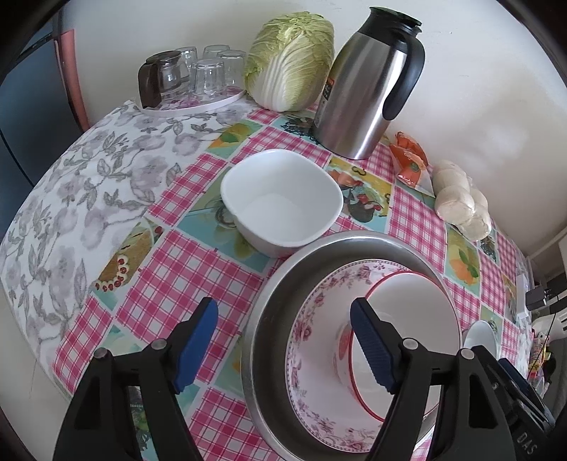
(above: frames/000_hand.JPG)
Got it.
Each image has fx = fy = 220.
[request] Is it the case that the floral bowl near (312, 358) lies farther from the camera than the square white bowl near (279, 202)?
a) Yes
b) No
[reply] b) No
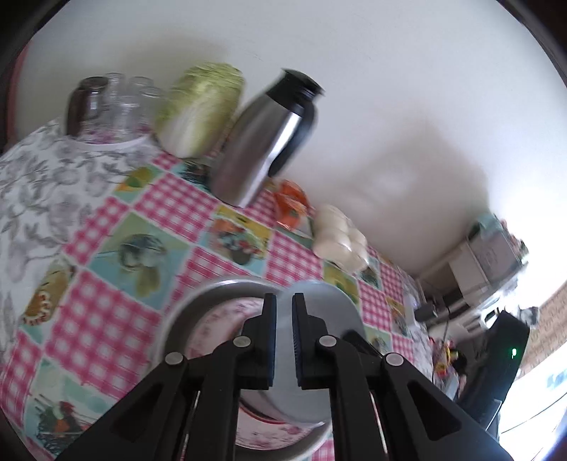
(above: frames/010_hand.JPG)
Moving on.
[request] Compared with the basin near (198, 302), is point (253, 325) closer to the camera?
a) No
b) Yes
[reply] b) Yes
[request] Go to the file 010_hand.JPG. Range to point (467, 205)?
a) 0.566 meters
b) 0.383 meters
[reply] a) 0.566 meters
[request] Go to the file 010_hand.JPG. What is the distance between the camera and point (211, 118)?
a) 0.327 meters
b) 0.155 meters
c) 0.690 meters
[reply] a) 0.327 meters
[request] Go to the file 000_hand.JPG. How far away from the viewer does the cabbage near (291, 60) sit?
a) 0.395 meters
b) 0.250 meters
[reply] b) 0.250 meters
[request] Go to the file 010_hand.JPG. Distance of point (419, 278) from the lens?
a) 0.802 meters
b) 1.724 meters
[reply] a) 0.802 meters
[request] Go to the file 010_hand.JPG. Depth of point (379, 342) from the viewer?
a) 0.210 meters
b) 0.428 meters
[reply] b) 0.428 meters
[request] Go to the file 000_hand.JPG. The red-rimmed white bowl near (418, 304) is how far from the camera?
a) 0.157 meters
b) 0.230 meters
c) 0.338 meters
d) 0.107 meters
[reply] a) 0.157 meters
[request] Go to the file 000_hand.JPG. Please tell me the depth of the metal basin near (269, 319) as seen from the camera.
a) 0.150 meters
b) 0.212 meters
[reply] a) 0.150 meters
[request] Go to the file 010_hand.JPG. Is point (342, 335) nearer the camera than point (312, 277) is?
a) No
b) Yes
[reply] b) Yes
